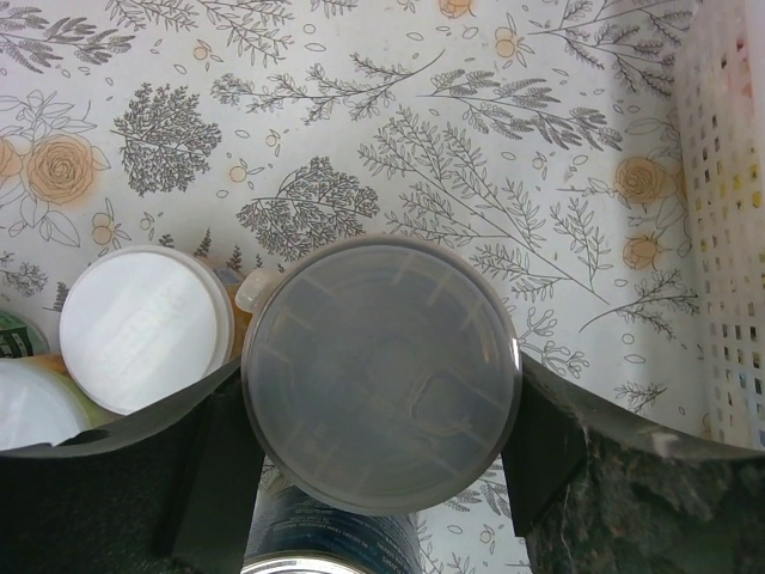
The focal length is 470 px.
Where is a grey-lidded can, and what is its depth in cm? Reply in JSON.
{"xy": [381, 371], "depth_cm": 11.0}
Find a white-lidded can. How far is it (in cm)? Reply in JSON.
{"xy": [142, 329], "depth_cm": 17.6}
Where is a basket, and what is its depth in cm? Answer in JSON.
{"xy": [723, 239], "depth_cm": 20.9}
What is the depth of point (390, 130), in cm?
25.7
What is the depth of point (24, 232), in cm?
25.3
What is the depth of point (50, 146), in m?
0.256
